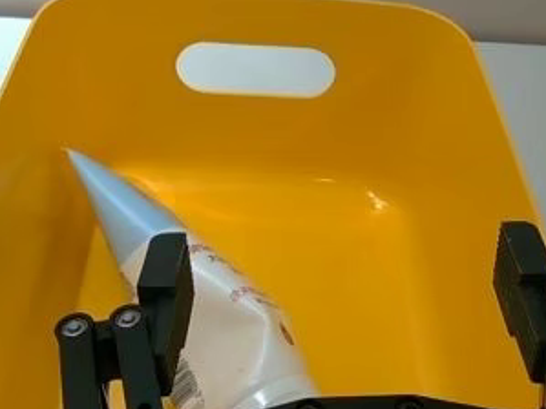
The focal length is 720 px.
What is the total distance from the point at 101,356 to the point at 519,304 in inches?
3.60

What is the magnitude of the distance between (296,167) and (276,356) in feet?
0.428

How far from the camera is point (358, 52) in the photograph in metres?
0.336

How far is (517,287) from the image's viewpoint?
161 mm

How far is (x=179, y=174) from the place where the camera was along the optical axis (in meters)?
0.385

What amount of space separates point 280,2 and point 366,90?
6.7 cm

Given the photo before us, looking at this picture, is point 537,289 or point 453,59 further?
point 453,59

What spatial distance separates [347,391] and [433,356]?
42 mm

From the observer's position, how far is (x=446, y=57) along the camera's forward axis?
33.0cm

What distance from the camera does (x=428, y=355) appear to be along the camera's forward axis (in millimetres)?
328

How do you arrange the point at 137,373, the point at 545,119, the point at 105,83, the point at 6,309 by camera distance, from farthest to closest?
the point at 545,119, the point at 105,83, the point at 6,309, the point at 137,373

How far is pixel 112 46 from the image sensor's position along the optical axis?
32.9 cm

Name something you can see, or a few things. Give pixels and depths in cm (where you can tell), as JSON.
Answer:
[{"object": "basket", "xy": [258, 8], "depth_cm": 31.5}, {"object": "pale tube", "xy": [201, 300]}]

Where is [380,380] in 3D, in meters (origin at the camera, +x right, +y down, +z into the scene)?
(0.048, 0.078, 0.321)

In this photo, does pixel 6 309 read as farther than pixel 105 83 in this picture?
No

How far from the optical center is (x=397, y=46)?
335mm

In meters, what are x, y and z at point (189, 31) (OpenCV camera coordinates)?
(-0.038, -0.078, 0.325)

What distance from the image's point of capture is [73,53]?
1.073 ft
